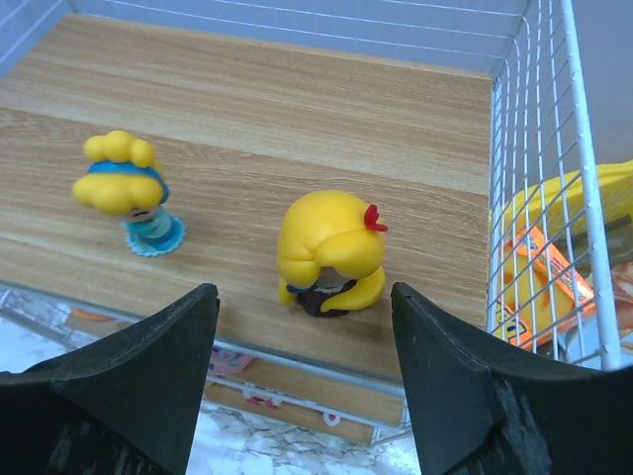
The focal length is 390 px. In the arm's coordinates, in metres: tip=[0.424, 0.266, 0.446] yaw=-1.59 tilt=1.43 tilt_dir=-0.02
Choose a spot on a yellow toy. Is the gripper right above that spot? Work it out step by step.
Yellow toy: pixel (330, 247)
Where the gripper would land: (303, 290)
Gap right in the picture ≈ 0.010 m
Gap up in the picture ≈ -0.005 m (measured parallel to the ground, though from here the point appears above the landing spot)
Picture right, in the arm's axes = (cos(yaw), sin(yaw)) = (cos(-1.59), sin(-1.59)) = (-0.019, -1.000)
Picture up, in the arm's axes = (-sin(yaw), cos(yaw)) = (1.000, -0.019)
Move = gap right × picture right + gap up × picture up = 0.010 × (-0.019, -1.000) + (-0.005) × (1.000, -0.019) = (-0.005, -0.010) m
Target = tip + move = (0.424, 0.266) + (-0.005, -0.010) = (0.419, 0.256) m
Length of the move = √((-0.005)² + (-0.010)²) = 0.011 m
Lined up (within 0.02 m)? 0.011 < 0.02, so yes
